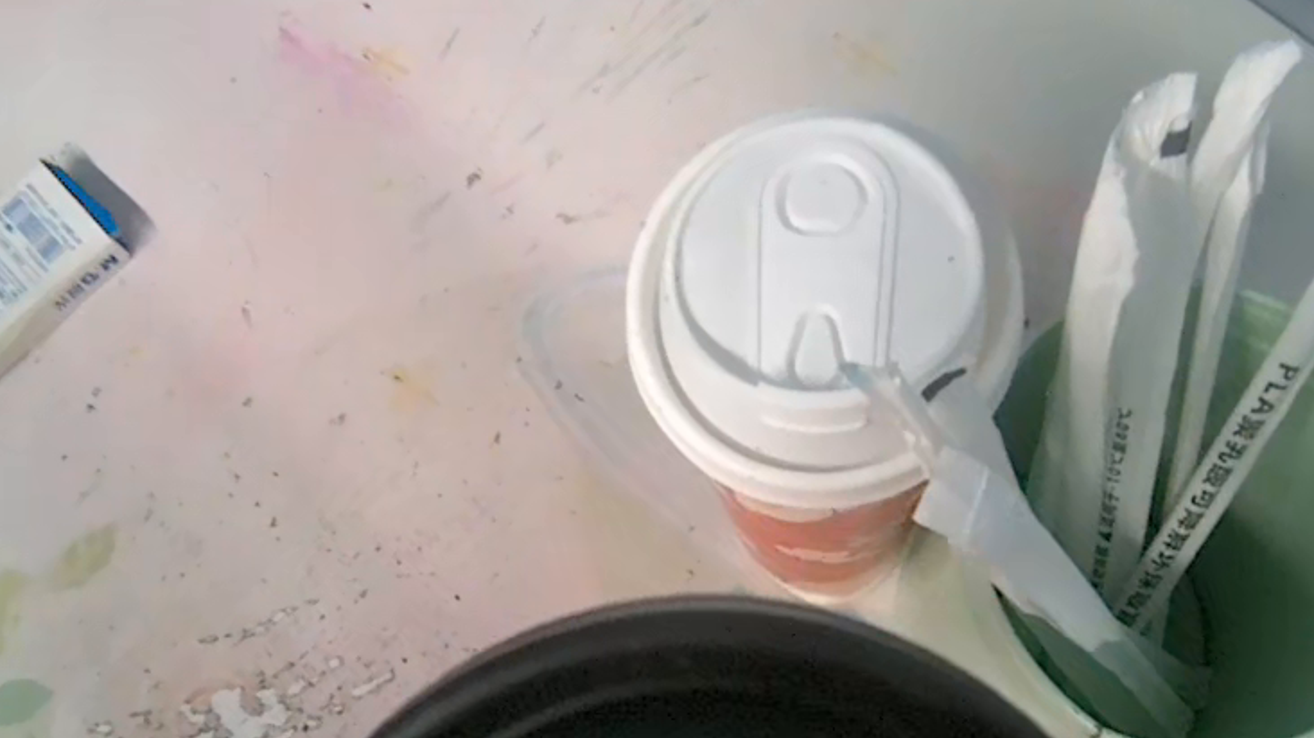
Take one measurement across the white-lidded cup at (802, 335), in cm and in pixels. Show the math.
Real span ≈ 8.6 cm
Edges: (716, 485), (915, 140)
Apparent span = √((915 - 716)² + (485 - 140)²) = 398 px
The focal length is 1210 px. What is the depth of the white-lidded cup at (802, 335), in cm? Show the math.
Depth = focal length × real span / apparent span = 1210 × 8.6 / 398 = 26.1 cm
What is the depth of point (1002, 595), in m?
0.267
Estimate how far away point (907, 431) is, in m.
0.251
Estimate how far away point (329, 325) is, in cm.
47.5
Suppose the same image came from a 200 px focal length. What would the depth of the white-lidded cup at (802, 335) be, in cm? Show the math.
Depth = focal length × real span / apparent span = 200 × 8.6 / 398 = 4.3 cm
